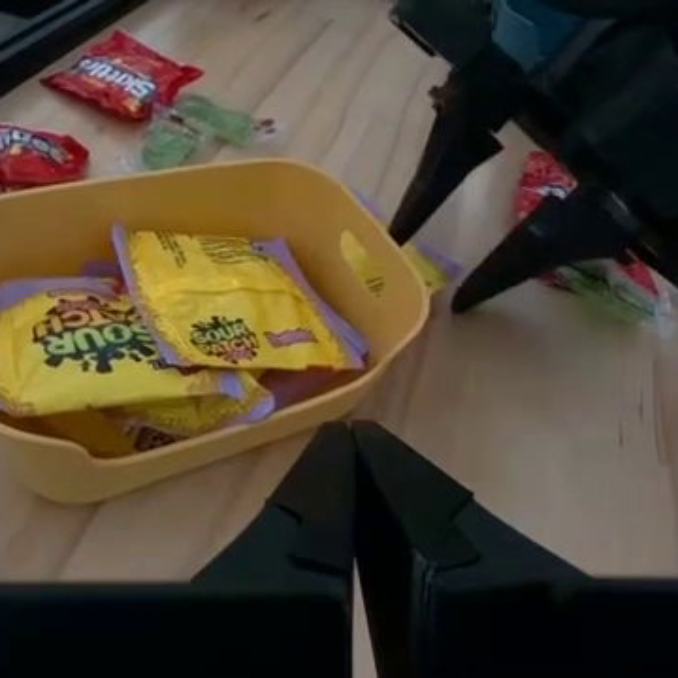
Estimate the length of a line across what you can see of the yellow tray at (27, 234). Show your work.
True size ≈ 11.0 cm
Edge pixels: (134, 175), (227, 456)
Apparent size = √((227 - 134)² + (456 - 175)²) = 296 px
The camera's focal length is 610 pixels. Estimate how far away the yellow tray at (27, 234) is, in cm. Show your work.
Distance = focal length × true size / apparent size = 610 × 11.0 / 296 = 22.7 cm
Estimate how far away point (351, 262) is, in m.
0.248
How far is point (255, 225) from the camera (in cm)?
26.1
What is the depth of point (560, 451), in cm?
25.5
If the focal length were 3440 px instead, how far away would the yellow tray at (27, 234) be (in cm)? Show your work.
Distance = focal length × true size / apparent size = 3440 × 11.0 / 296 = 127.8 cm
